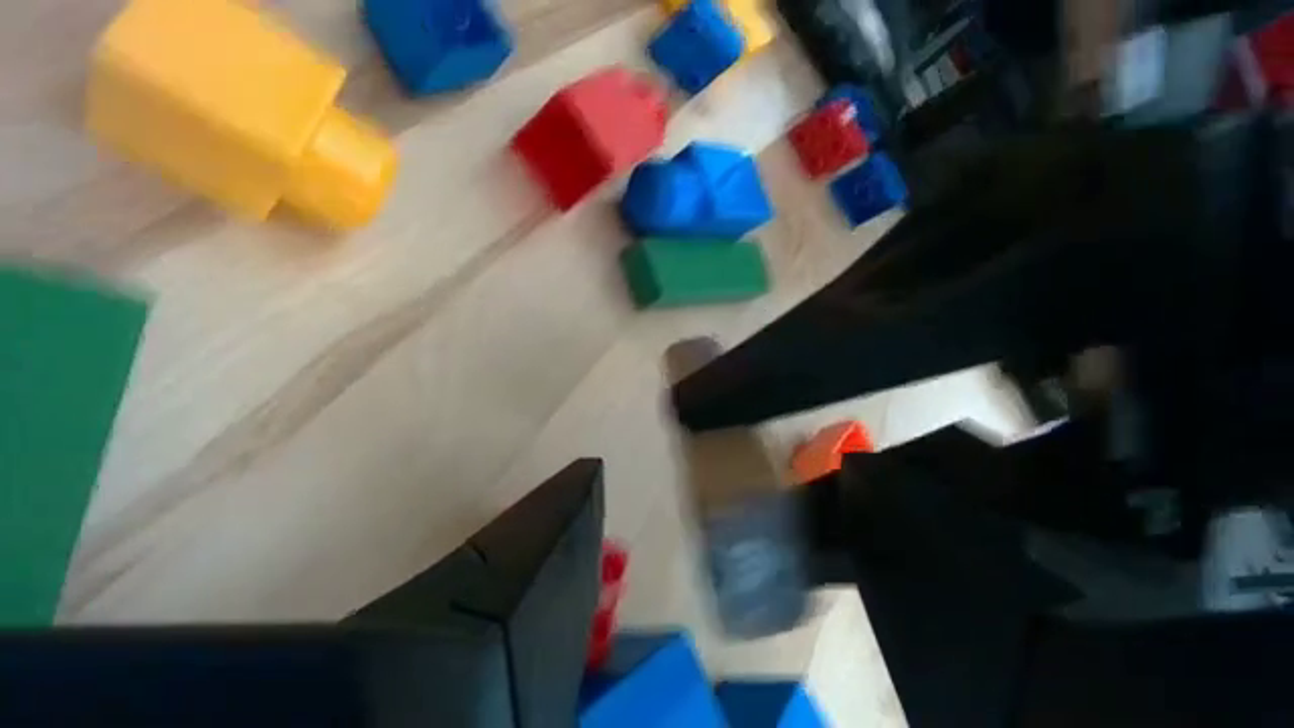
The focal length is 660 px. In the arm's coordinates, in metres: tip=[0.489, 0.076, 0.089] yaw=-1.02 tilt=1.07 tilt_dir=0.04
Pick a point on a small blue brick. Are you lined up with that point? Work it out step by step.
Small blue brick: pixel (870, 191)
Going straight down, the gripper lands at: (714, 478)
Gap right in the image ≈ 0.207 m
Gap up in the image ≈ 0.239 m
Image right, in the arm's axes = (cos(yaw), sin(yaw)) = (cos(-1.02), sin(-1.02)) = (0.523, -0.852)
Image up, in the arm's axes = (-sin(yaw), cos(yaw)) = (0.852, 0.523)
Move = gap right · image right + gap up · image up = 0.207 · (0.523, -0.852) + 0.239 · (0.852, 0.523) = (0.312, -0.051) m
New position = tip + move = (0.489, 0.076) + (0.312, -0.051) = (0.801, 0.025) m
Distance to move = √(0.312² + (-0.051)²) = 0.316 m
Lined up (within 0.02 m)? 0.316 ≥ 0.02, so no
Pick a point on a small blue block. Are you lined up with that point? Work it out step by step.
Small blue block: pixel (441, 37)
Going straight down, the gripper lands at: (714, 478)
Gap right in the image ≈ -0.044 m
Gap up in the image ≈ 0.141 m
Image right, in the arm's axes = (cos(yaw), sin(yaw)) = (cos(-1.02), sin(-1.02)) = (0.523, -0.852)
Image up, in the arm's axes = (-sin(yaw), cos(yaw)) = (0.852, 0.523)
Move = gap right · image right + gap up · image up = -0.044 · (0.523, -0.852) + 0.141 · (0.852, 0.523) = (0.097, 0.111) m
New position = tip + move = (0.489, 0.076) + (0.097, 0.111) = (0.586, 0.187) m
Distance to move = √(0.097² + 0.111²) = 0.147 m
Lined up (within 0.02 m)? 0.147 ≥ 0.02, so no
